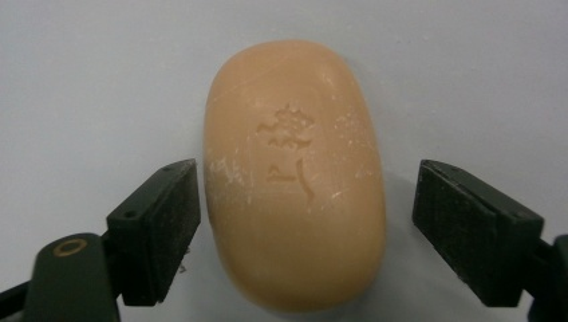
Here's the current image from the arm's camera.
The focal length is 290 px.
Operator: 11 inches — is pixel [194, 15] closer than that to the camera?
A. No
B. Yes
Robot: B
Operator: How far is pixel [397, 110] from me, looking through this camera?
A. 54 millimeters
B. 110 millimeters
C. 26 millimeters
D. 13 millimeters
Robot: B
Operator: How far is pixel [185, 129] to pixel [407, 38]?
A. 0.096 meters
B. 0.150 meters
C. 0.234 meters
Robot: A
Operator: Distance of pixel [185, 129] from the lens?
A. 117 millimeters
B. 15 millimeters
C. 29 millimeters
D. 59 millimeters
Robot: A
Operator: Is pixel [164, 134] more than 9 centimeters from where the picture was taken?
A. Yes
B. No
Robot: A
